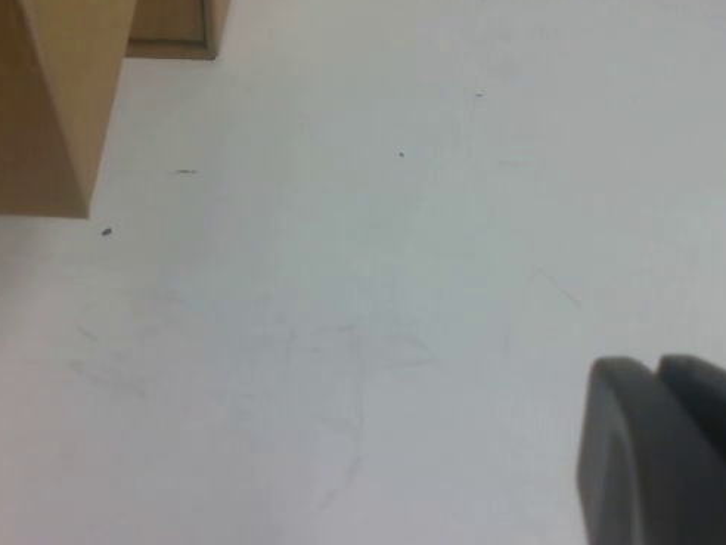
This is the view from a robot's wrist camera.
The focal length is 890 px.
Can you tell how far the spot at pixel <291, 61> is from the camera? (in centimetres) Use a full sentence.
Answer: Measured from the camera, the spot at pixel <291, 61> is 44.0 centimetres away.
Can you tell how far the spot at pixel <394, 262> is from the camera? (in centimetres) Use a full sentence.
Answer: Measured from the camera, the spot at pixel <394, 262> is 33.5 centimetres away.
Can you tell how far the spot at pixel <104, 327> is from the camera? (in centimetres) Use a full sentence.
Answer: Measured from the camera, the spot at pixel <104, 327> is 30.2 centimetres away.
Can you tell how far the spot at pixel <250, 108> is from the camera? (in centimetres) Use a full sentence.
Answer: Measured from the camera, the spot at pixel <250, 108> is 40.7 centimetres away.
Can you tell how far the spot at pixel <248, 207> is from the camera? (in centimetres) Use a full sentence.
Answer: Measured from the camera, the spot at pixel <248, 207> is 35.4 centimetres away.
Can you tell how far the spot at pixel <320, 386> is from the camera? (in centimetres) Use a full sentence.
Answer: Measured from the camera, the spot at pixel <320, 386> is 28.9 centimetres away.
